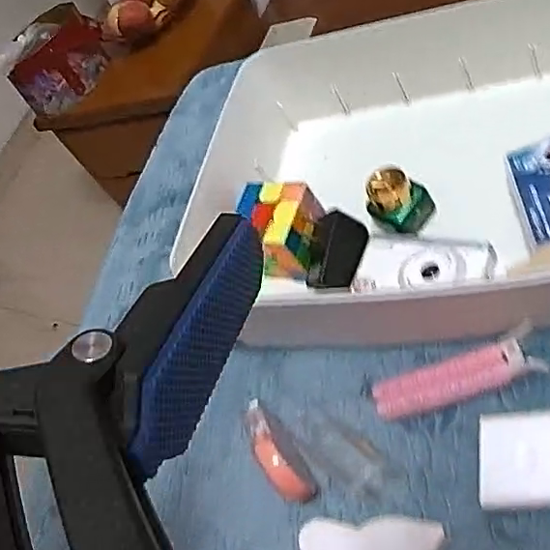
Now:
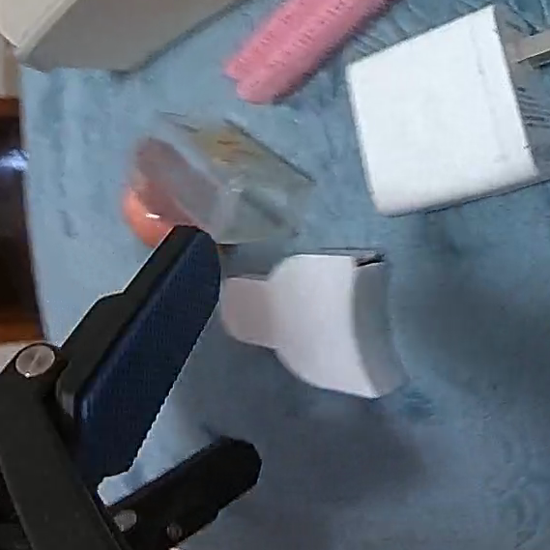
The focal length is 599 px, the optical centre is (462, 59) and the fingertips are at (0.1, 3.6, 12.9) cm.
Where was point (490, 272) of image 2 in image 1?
out of view
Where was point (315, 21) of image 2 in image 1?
[455, 386]
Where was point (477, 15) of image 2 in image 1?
out of view
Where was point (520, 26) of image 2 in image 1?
out of view
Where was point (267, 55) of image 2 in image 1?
[409, 393]
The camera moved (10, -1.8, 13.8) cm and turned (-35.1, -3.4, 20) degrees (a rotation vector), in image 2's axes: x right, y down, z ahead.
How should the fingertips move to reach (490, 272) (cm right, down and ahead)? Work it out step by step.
In image 1: out of view, so can't triangulate
Depth by eye ≈ 19.5 cm
Right of the camera ≈ 0.9 cm
Down from the camera ≈ 7.3 cm
From the fingertips = (right, down, depth) − fingertips = (0.9, 7.3, 19.5) − (0.1, 3.6, 12.9) = (0.8, 3.7, 6.6) cm
Would the fingertips close on that exact spot? no
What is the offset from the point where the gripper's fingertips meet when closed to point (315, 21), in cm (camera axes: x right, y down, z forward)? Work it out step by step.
In image 1: (455, 386)
Lens distortion: too large to triangulate
Depth by eye ≈ 22.0 cm
Right of the camera = (x − centre x) × depth / focal length = (315 − 462) × 22.0 / 599 = -5.4 cm
Down from the camera = (y − centre y) × depth / focal length = (21 − 59) × 22.0 / 599 = -1.4 cm
From the fingertips = (right, down, depth) − fingertips = (-5.4, -1.4, 22.0) − (0.1, 3.6, 12.9) = (-5.5, -5.0, 9.1) cm
Would the fingertips close on that exact spot? no
